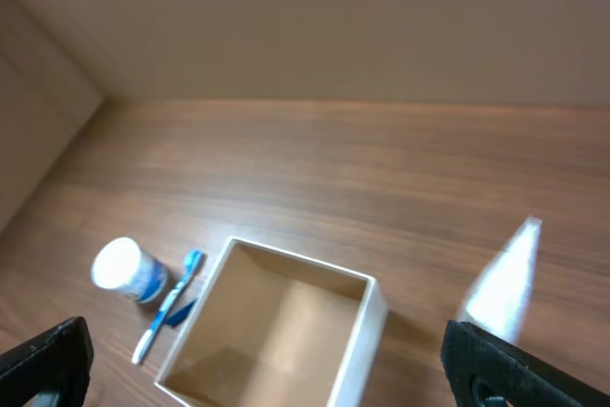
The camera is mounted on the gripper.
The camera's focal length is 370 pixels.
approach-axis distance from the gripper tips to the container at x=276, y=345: 27.6 cm.
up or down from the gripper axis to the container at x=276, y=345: Down.
